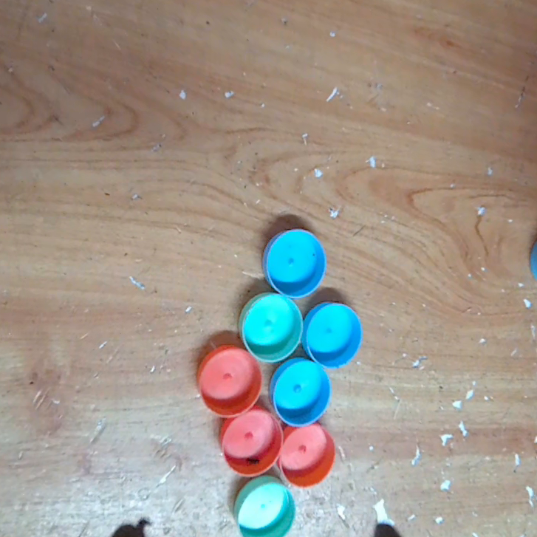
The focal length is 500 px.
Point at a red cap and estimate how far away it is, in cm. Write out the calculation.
Location: (252, 437)
Endpoints: (224, 456), (281, 429)
Apparent size = √((281 - 224)² + (456 - 429)²) = 63 px
True size ≈ 2.6 cm
Depth = focal length × true size / apparent size = 500 × 2.6 / 63 = 20.6 cm
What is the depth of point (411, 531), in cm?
24.6
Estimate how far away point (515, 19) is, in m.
0.238
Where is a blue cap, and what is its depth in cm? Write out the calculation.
Location: (330, 323)
Endpoints: (332, 302), (332, 368)
Apparent size = 368 - 302 = 66 px
True size ≈ 2.8 cm
Depth = focal length × true size / apparent size = 500 × 2.8 / 66 = 21.2 cm
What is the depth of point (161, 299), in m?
0.197
